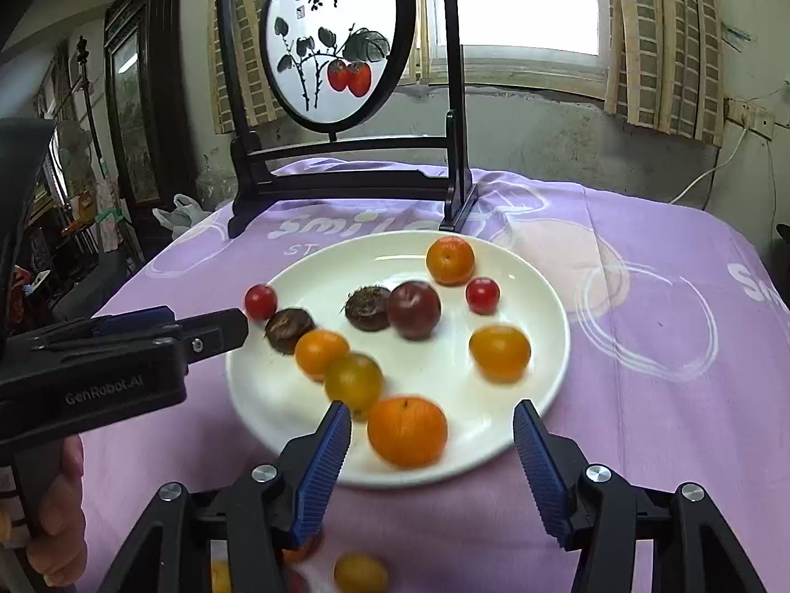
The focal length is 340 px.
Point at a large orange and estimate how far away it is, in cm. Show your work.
Location: (407, 431)
Edge pixels: (367, 434), (448, 430)
Apparent size = sqrt((448 - 367)^2 + (434 - 430)^2) = 81 px
Real size: about 4.4 cm
Distance = focal length * real size / apparent size = 340 * 4.4 / 81 = 18.5 cm
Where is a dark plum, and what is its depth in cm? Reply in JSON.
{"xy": [413, 309], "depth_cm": 23.7}
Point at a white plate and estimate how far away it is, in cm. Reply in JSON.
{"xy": [487, 419], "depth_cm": 20.4}
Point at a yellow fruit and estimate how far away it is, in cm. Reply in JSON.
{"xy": [360, 573], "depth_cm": 12.8}
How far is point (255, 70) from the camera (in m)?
0.797
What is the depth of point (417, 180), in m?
0.409
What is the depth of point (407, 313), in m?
0.237
